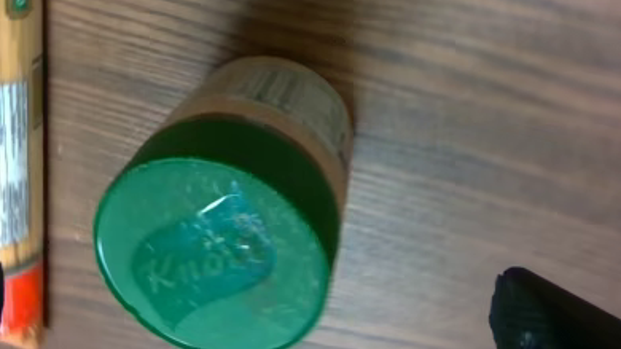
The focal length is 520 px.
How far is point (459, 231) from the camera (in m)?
0.206
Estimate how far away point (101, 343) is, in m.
0.287
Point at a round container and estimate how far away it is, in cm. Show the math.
Pixel: (217, 231)
Endpoints: (116, 177), (338, 228)
Apparent span = sqrt((338 - 116)^2 + (228 - 177)^2) = 228 px
Physical span: about 5.8 cm
Distance from the camera = focal length * physical span / apparent span = 520 * 5.8 / 228 = 13.2 cm
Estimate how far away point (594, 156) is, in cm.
18.2
